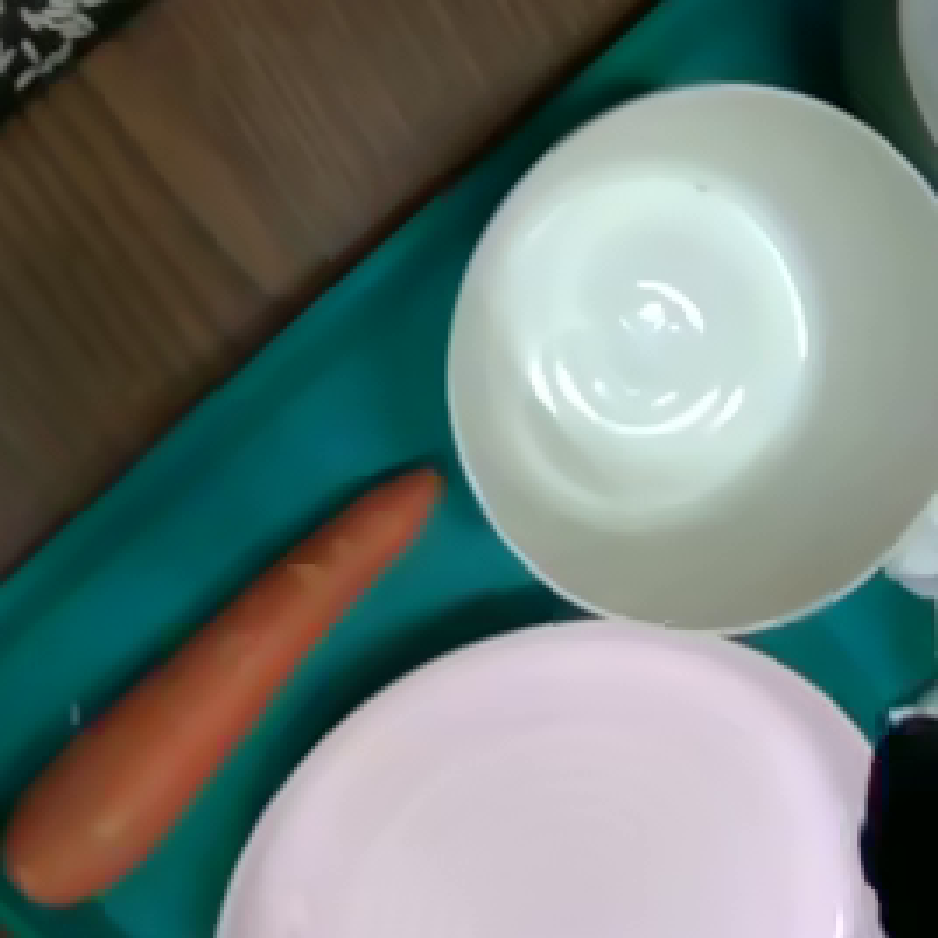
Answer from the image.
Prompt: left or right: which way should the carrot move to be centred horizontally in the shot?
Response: right

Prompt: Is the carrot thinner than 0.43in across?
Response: no

